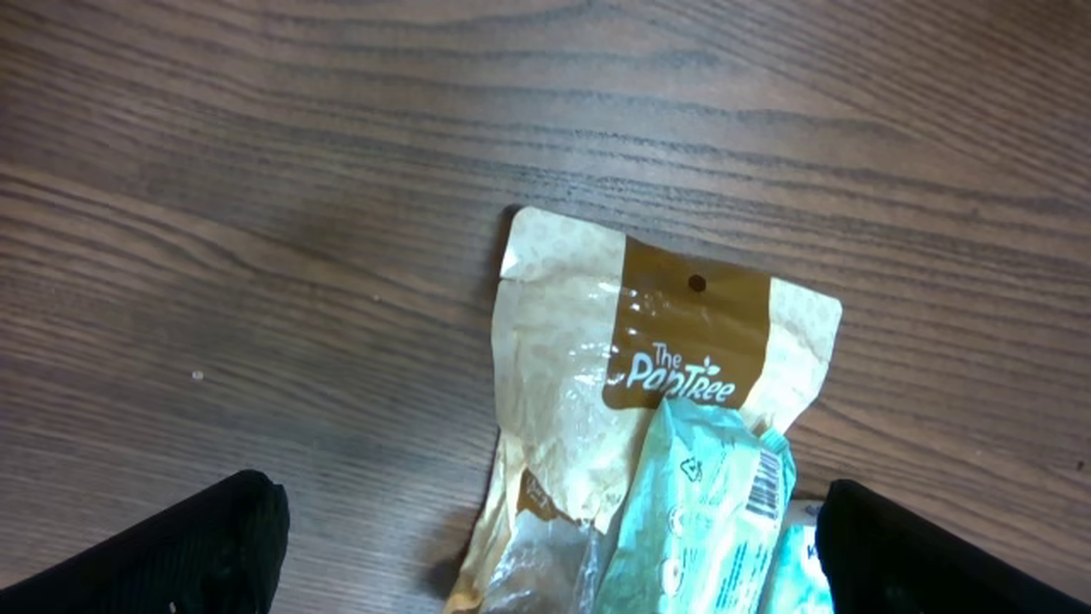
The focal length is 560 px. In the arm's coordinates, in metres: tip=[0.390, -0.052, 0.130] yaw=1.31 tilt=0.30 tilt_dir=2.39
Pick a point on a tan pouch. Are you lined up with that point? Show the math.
Tan pouch: pixel (634, 323)
Going straight down, the gripper lands at: (501, 345)
Error right in the image: about 0.049 m
Error up in the image: about 0.008 m
Image right, in the arm's axes = (cos(yaw), sin(yaw)) = (cos(1.31), sin(1.31)) = (0.258, 0.966)
Image up, in the arm's axes = (-sin(yaw), cos(yaw)) = (-0.966, 0.258)
Move = error right * image right + error up * image up = 0.049 * (0.258, 0.966) + 0.008 * (-0.966, 0.258) = (0.005, 0.049) m
Goal = tip + move = (0.390, -0.052) + (0.005, 0.049) = (0.395, -0.003) m
Distance to move = sqrt(0.005^2 + 0.049^2) = 0.049 m
Lined up (within 0.02 m)? 0.049 >= 0.02, so no
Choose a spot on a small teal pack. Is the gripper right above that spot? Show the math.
Small teal pack: pixel (713, 483)
Going straight down, the gripper lands at: (501, 345)
Error right in the image: about 0.075 m
Error up in the image: about -0.048 m
Image right, in the arm's axes = (cos(yaw), sin(yaw)) = (cos(1.31), sin(1.31)) = (0.258, 0.966)
Image up, in the arm's axes = (-sin(yaw), cos(yaw)) = (-0.966, 0.258)
Move = error right * image right + error up * image up = 0.075 * (0.258, 0.966) + (-0.048) * (-0.966, 0.258) = (0.066, 0.060) m
Goal = tip + move = (0.390, -0.052) + (0.066, 0.060) = (0.456, 0.008) m
Distance to move = sqrt(0.066^2 + 0.060^2) = 0.089 m
Lined up (within 0.02 m)? 0.089 >= 0.02, so no
